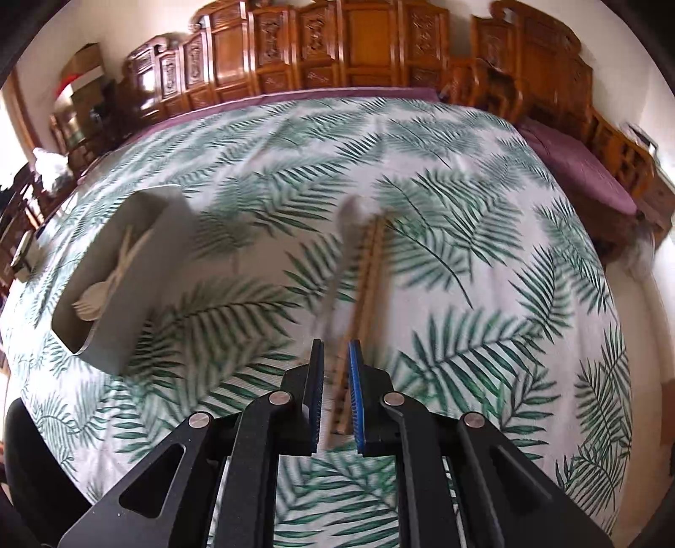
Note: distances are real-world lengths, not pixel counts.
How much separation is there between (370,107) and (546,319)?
1.621 feet

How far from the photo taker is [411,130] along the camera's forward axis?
0.37 metres

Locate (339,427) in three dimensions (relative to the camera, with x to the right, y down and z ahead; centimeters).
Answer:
(0.2, 9.1, 14.8)

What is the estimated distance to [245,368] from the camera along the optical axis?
0.17 metres

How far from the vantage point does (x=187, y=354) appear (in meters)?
0.18

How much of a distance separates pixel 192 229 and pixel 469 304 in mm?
285

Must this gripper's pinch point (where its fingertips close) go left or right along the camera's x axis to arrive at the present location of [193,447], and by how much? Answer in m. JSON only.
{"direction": "left", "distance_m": 0.041}

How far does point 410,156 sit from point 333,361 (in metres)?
0.29

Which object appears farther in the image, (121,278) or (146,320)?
(146,320)

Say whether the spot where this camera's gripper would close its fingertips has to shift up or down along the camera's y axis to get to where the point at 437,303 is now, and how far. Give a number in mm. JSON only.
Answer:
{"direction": "up", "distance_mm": 22}

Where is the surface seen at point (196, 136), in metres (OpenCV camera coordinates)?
(-0.317, -0.337, 0.461)

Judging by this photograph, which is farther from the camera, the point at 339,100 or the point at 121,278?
the point at 339,100

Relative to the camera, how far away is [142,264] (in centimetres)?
18.8

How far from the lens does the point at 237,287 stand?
0.21 meters

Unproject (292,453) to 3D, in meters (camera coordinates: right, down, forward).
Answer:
(-0.013, 0.051, 0.066)

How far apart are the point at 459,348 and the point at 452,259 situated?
0.272ft

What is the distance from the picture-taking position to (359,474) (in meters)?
0.13

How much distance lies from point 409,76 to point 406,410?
4.091ft

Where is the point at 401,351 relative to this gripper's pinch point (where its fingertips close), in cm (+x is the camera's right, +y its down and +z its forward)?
(4.5, 1.0, 4.4)

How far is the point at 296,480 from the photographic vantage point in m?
0.13

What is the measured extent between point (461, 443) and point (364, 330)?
0.415 feet

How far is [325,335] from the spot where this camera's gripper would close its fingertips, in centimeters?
5.7

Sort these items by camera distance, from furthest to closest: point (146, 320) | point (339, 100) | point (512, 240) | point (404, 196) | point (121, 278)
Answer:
1. point (339, 100)
2. point (404, 196)
3. point (512, 240)
4. point (146, 320)
5. point (121, 278)

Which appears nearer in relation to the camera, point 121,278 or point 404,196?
point 121,278

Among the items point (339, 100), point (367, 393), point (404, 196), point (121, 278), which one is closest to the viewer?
point (367, 393)

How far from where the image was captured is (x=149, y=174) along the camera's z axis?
1.276 feet

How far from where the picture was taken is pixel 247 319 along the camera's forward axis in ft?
0.65
